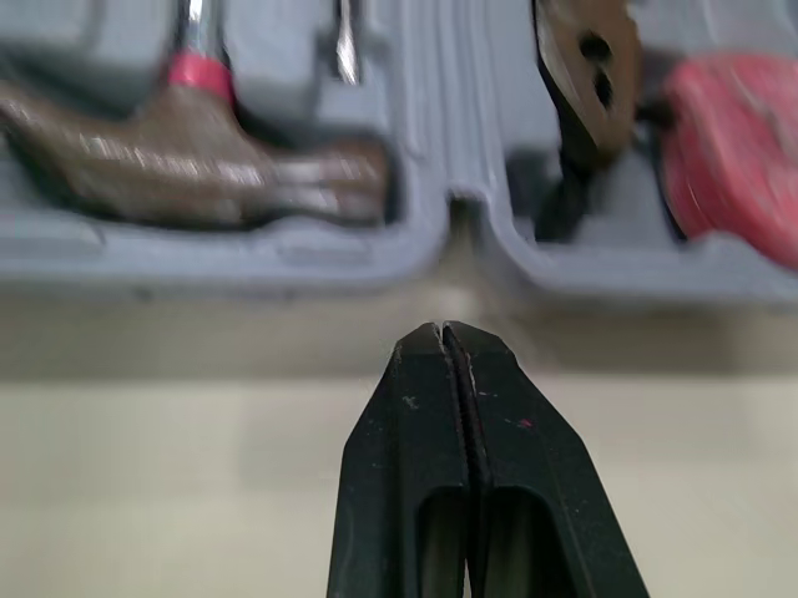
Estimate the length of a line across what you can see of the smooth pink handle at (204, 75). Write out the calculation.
Real span ≈ 1.1 cm
Edge pixels: (173, 65), (232, 85)
Apparent span = √((232 - 173)² + (85 - 65)²) = 62 px
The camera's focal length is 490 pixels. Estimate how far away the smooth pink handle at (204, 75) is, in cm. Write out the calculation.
Distance = focal length · real span / apparent span = 490 · 1.1 / 62 = 8.7 cm
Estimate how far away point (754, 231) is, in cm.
10.0
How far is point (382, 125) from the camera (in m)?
0.10
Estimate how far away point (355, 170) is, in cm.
9.0
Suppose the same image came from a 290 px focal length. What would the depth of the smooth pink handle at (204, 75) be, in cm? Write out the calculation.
Distance = focal length · real span / apparent span = 290 · 1.1 / 62 = 5.1 cm
